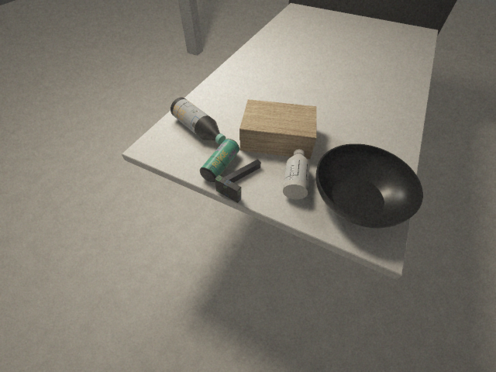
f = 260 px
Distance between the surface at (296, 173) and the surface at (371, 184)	22.0 centimetres
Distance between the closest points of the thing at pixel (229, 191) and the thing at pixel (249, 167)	1.1 centimetres
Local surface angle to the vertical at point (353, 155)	29 degrees
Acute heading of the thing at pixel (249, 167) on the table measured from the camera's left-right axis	36 degrees
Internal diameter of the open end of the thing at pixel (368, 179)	23.5 centimetres
